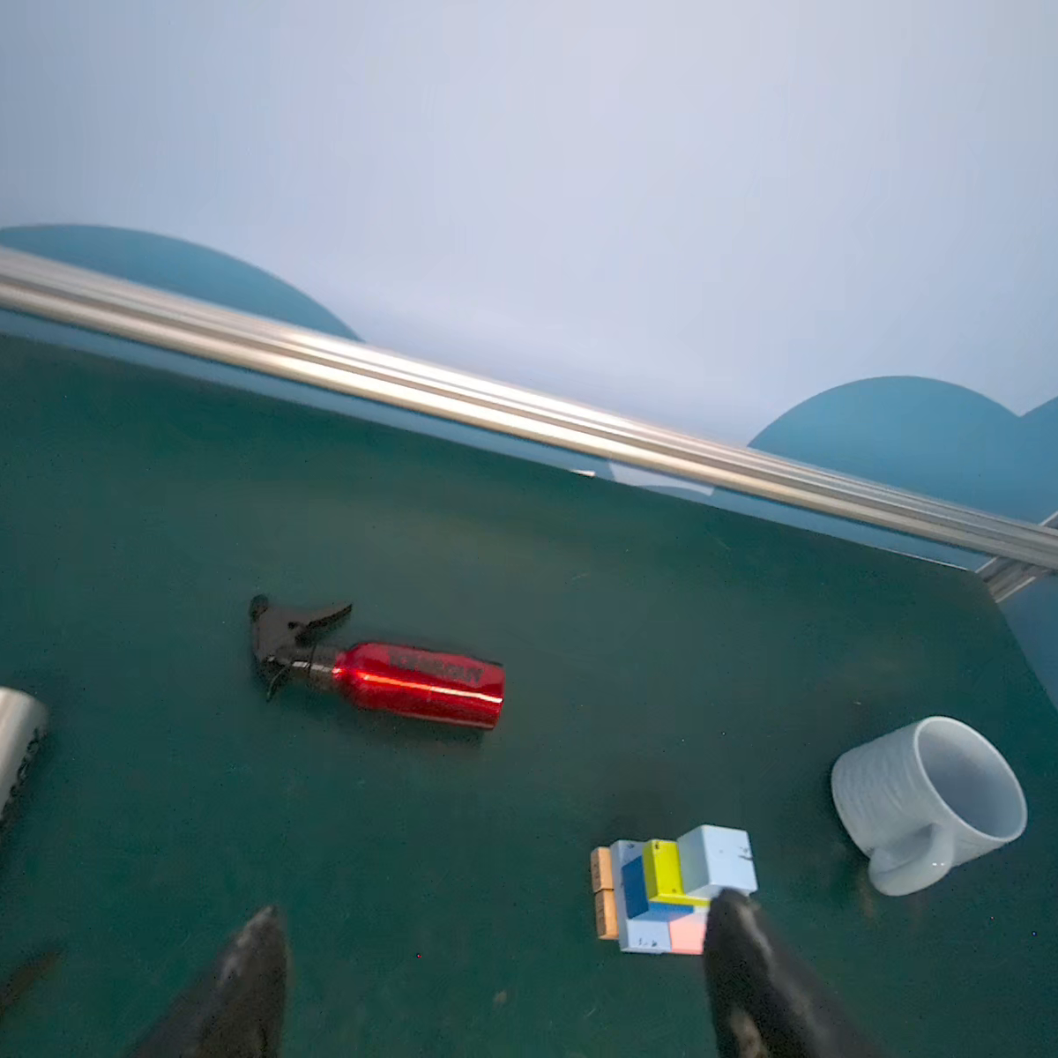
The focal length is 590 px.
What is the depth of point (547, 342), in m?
0.533
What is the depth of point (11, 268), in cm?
44.4
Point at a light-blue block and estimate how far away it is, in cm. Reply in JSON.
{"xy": [714, 850], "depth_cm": 32.9}
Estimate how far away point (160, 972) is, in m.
0.315
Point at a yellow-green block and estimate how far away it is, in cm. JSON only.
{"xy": [661, 861], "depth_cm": 35.0}
